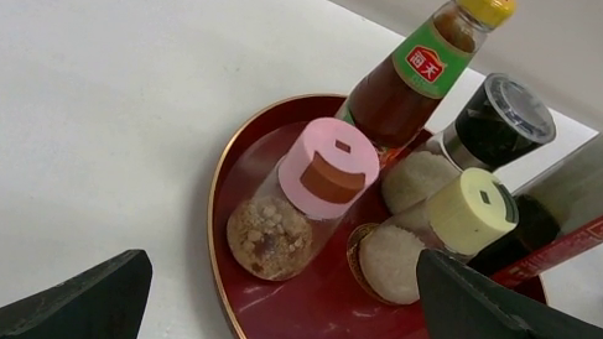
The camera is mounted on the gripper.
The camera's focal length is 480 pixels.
Input: Along the approach vector, what's the offset from the TCP to the pink-topped shaker?
Options: 89 mm | 52 mm
Output: 89 mm
Input: Along the approach vector, what's the offset from the TCP to the yellow-capped sauce bottle at (389, 107)?
Options: 155 mm | 109 mm | 76 mm
Output: 155 mm
Input: Along the approach vector, what's the offset from the TCP to the grey-lidded jar at (505, 123)?
Options: 765 mm | 348 mm | 159 mm | 1681 mm
Output: 159 mm
Input: How much left-right adjustment before the fingers are lined up with the pink-topped shaker (millimetres)? Roughly is fine.
Output: 6 mm to the left
Input: Figure out whether the grey-lidded jar at (505, 123) lies left or right of the hand.
Options: left | right
Output: right
Input: How far should you strafe to line up with the yellow-capped sauce bottle at (389, 107)?
Options: 62 mm to the left | 62 mm to the right
Output: 62 mm to the right
